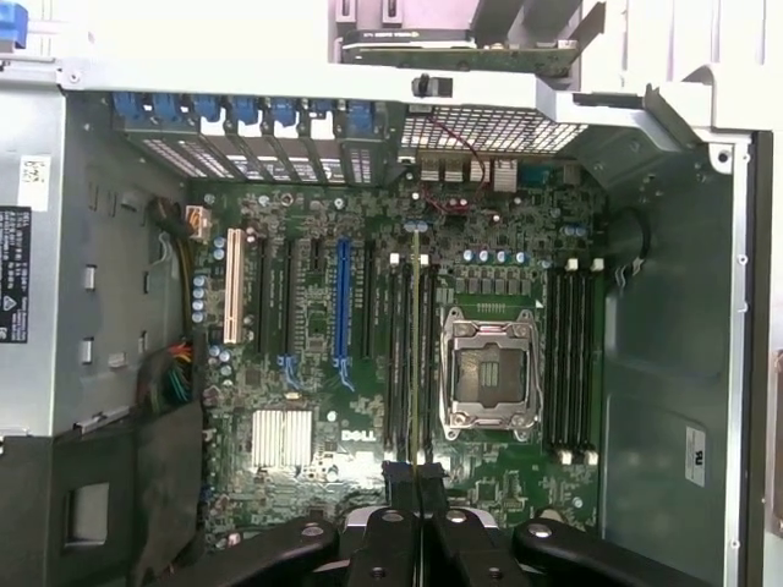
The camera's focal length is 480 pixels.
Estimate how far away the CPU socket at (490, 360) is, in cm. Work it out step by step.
Physical size ≈ 8.3 cm
Edge pixels: (489, 429), (491, 321)
Apparent size = √((491 − 489)² + (429 − 321)²) = 108 px
Depth = focal length × physical size ÷ apparent size = 480 × 8.3 ÷ 108 = 36.9 cm
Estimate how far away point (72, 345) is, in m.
0.237
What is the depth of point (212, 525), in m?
0.367
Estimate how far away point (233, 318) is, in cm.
35.6
